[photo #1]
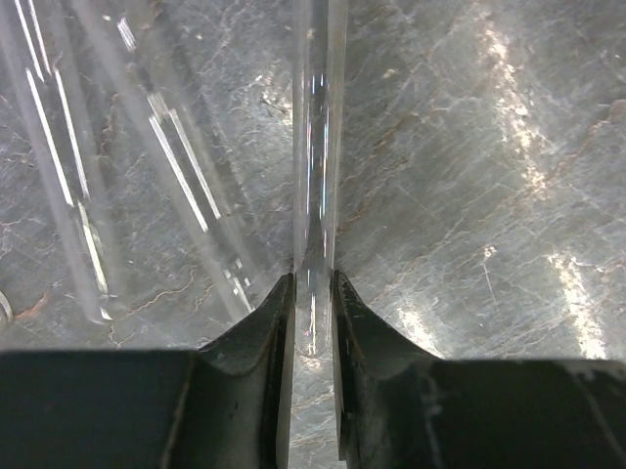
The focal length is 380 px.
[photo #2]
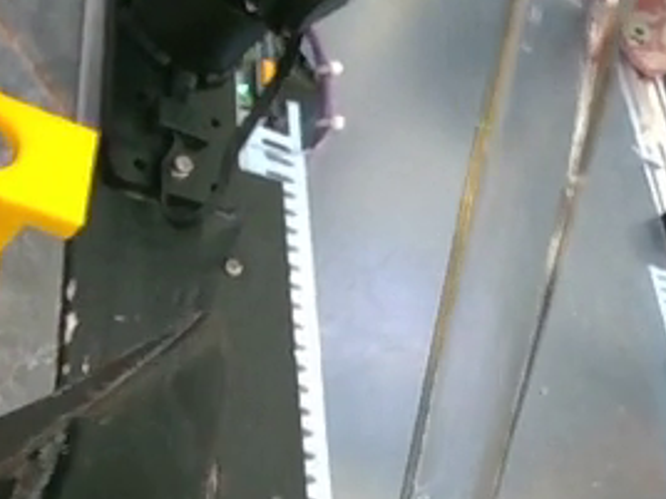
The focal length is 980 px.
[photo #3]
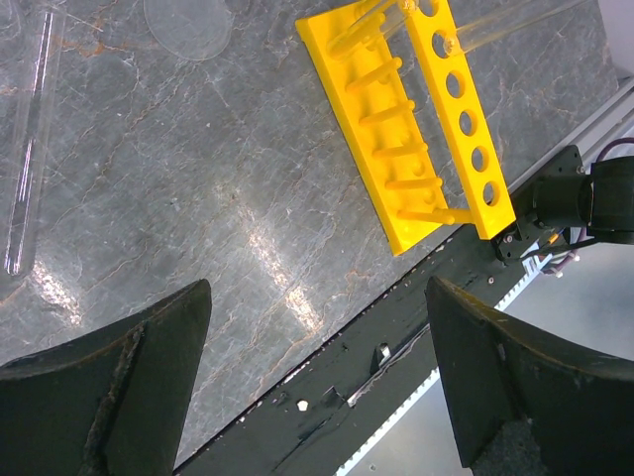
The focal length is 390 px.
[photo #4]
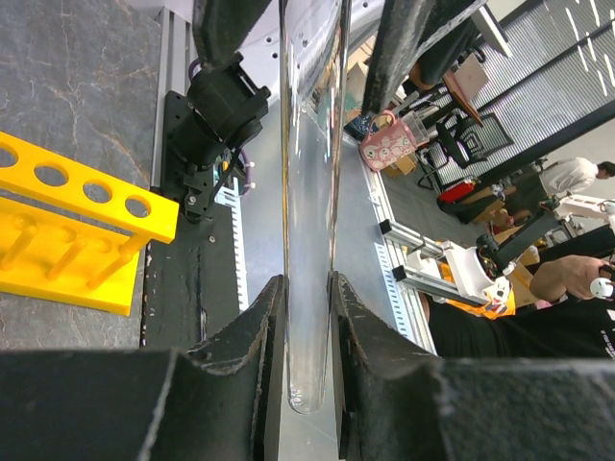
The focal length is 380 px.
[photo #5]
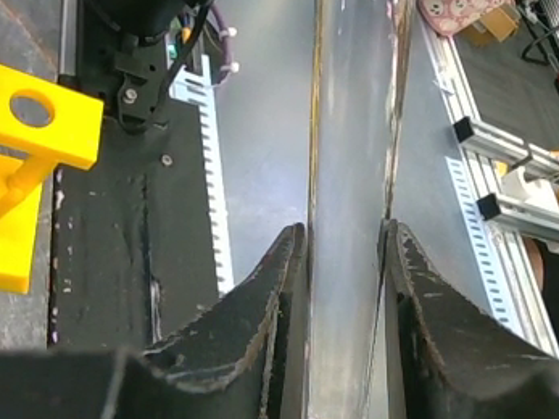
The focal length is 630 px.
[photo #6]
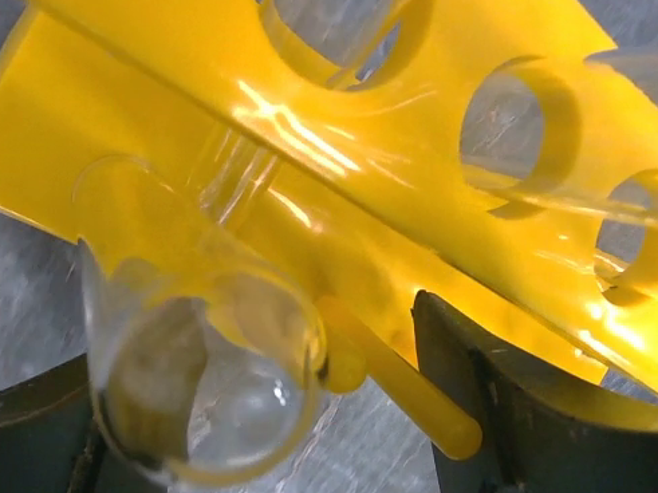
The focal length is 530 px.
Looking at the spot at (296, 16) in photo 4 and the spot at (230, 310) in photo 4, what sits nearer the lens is the spot at (296, 16) in photo 4.
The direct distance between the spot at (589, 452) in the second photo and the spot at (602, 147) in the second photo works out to 0.296 m.
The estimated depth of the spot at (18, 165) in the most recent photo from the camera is 0.115 m.
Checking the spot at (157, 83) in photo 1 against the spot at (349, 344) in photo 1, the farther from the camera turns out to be the spot at (157, 83) in photo 1.
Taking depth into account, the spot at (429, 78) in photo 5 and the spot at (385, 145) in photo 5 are 0.745 m apart.
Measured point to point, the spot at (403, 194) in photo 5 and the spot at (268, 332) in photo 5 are 0.595 m apart.
